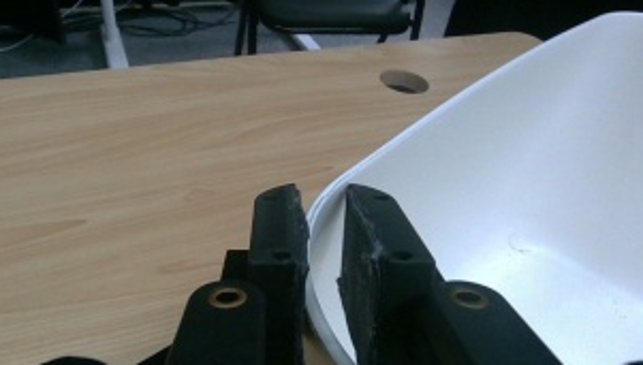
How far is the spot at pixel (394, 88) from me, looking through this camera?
18.7 in
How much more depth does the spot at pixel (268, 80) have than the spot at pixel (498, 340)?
15.3 in
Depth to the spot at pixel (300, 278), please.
3.0 in
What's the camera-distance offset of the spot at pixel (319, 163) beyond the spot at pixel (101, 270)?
4.3 in
